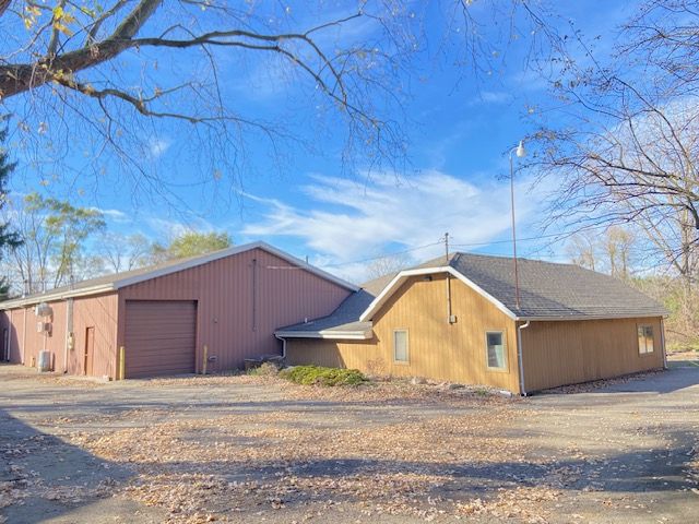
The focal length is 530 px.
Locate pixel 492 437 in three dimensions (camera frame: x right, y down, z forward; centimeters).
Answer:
(234, 288, 862)

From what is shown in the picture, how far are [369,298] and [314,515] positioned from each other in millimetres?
19129

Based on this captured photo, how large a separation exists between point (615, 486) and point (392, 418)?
5.13 meters

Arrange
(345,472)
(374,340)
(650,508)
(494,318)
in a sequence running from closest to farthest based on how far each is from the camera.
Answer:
1. (650,508)
2. (345,472)
3. (494,318)
4. (374,340)

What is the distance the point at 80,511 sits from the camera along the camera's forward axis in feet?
16.6

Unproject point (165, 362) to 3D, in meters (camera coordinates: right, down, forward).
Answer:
(-6.75, 3.70, 19.28)

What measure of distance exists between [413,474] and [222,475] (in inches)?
89.7

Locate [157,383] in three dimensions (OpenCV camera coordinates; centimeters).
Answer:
(-613, 390, 1683)

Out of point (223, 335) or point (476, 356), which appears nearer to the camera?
point (476, 356)

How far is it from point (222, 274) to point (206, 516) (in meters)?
16.5

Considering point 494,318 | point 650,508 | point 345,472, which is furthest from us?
point 494,318

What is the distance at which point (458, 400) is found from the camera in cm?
1298

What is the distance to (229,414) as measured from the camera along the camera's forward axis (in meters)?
11.1

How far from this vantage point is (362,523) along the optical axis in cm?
475

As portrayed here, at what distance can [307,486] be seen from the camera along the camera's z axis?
584cm

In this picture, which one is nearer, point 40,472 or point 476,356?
point 40,472

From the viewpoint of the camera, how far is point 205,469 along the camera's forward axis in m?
6.52

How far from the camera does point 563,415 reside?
1080 centimetres

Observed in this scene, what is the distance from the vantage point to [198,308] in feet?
65.7

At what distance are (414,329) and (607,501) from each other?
1166cm

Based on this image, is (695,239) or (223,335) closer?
(695,239)

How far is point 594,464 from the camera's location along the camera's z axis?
22.5 feet

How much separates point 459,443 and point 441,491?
8.39 ft
